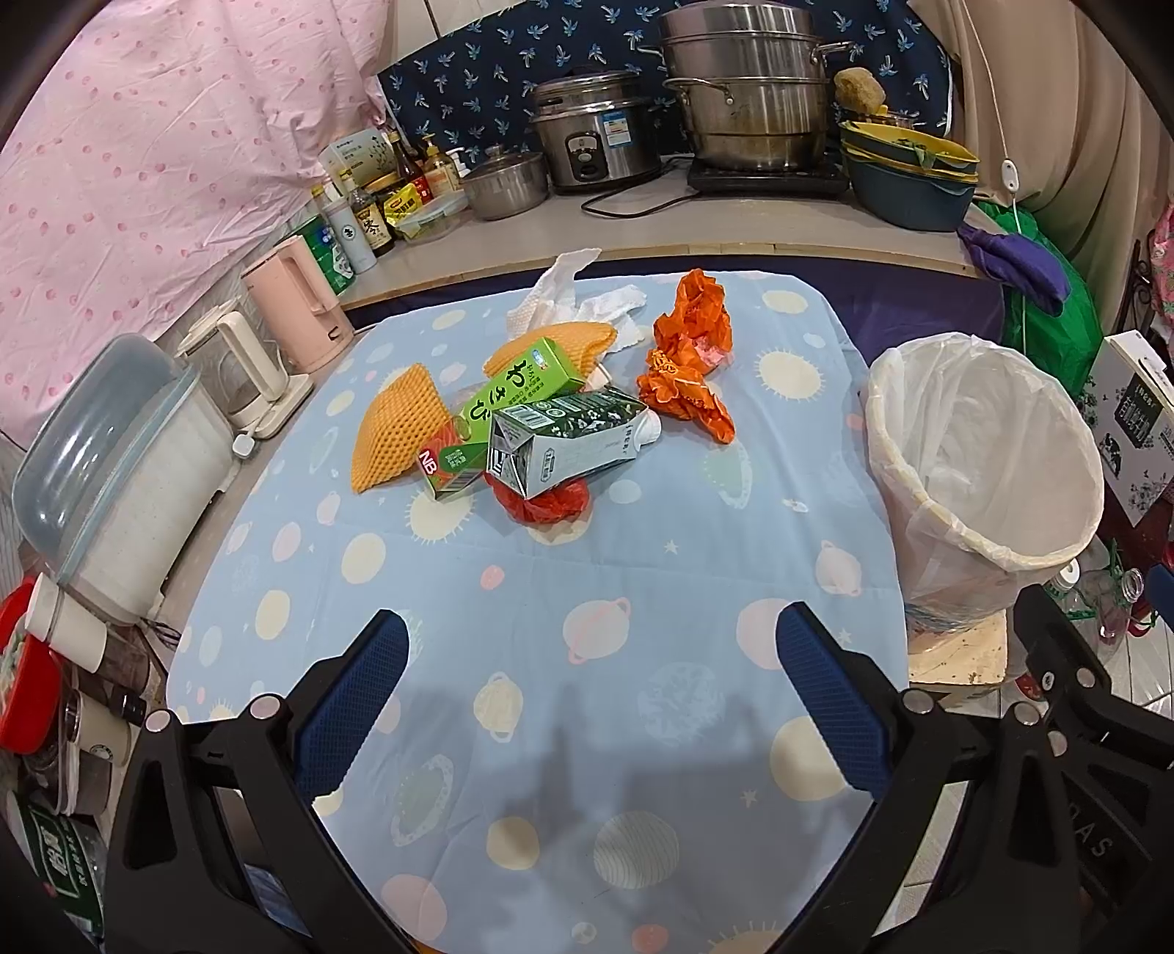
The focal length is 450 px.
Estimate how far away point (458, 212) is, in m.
0.861
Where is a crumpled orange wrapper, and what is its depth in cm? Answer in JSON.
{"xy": [687, 376], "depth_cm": 33.9}
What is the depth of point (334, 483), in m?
0.424
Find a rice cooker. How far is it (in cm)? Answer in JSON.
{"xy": [595, 140], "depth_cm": 68.0}
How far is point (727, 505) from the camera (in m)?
0.309
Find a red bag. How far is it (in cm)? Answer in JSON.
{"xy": [544, 503], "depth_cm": 30.6}
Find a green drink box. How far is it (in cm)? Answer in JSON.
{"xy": [514, 390], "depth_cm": 31.7}
